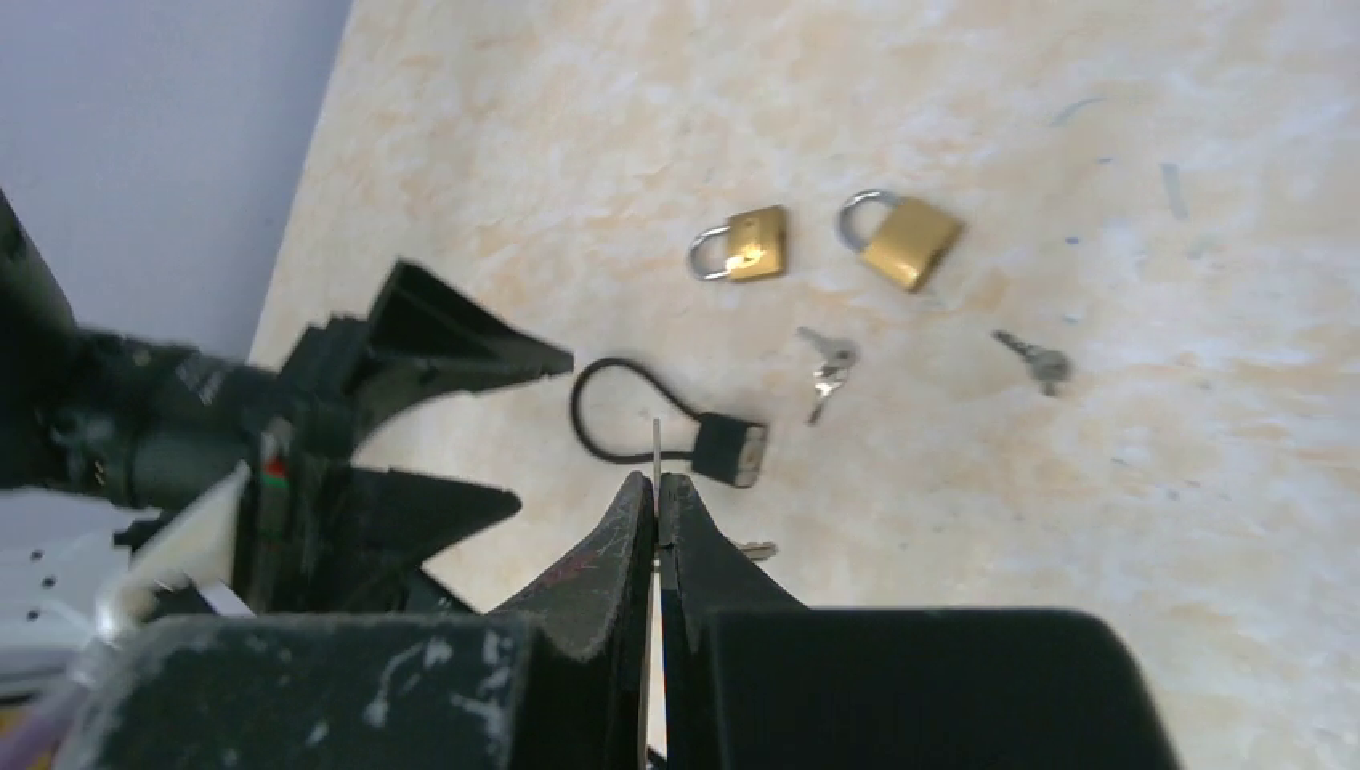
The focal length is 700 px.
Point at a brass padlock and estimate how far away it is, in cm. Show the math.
Location: (752, 231)
Opposite edges: (733, 216), (743, 279)
Span in the image = sqrt((743 - 733)^2 + (279 - 216)^2) = 64 px
True span: about 3.6 cm
Distance from the camera = focal length * true span / span in the image = 700 * 3.6 / 64 = 39.4 cm
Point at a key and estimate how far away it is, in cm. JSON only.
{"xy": [1051, 368], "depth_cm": 28.8}
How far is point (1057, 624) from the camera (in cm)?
3.4
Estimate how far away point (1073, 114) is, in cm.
29.7
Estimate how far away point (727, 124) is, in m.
0.40
